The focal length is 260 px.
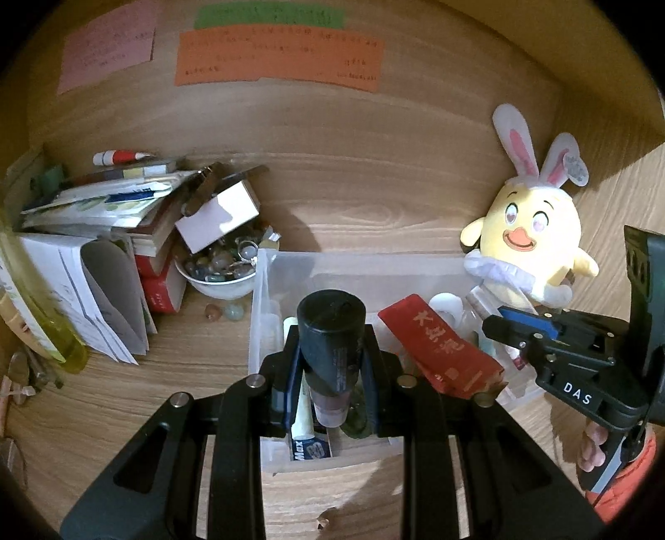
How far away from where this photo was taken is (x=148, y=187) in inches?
5.60

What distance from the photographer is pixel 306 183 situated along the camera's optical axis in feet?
0.91

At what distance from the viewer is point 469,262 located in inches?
9.86

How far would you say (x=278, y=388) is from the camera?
0.08 m

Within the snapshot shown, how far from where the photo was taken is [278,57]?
179 mm

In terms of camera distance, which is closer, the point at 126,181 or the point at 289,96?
the point at 126,181

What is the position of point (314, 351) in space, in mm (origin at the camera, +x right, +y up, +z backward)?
(-7, -31, -93)

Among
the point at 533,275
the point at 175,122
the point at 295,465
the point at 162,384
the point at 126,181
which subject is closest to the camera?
the point at 295,465

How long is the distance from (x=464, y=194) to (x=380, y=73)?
20.8 centimetres

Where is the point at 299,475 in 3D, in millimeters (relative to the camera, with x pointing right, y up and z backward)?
(-24, -148, -138)

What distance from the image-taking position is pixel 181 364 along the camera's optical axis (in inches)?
7.47

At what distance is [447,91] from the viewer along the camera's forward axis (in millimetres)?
224

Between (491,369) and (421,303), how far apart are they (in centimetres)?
9.7

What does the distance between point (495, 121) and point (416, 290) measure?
254 millimetres

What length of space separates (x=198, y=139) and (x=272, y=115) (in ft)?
0.27

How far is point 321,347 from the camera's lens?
0.09 metres

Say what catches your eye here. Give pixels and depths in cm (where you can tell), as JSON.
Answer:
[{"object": "clear bin", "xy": [266, 265]}, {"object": "dark tube", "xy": [331, 345], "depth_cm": 8.9}]

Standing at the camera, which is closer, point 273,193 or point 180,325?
point 180,325
